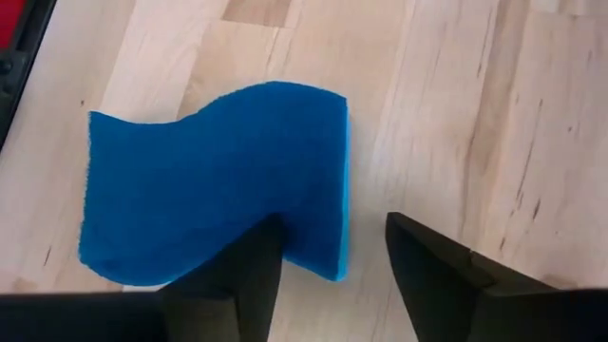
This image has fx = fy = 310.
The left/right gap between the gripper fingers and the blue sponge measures 0.05 m left.
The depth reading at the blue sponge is 0.11 m.
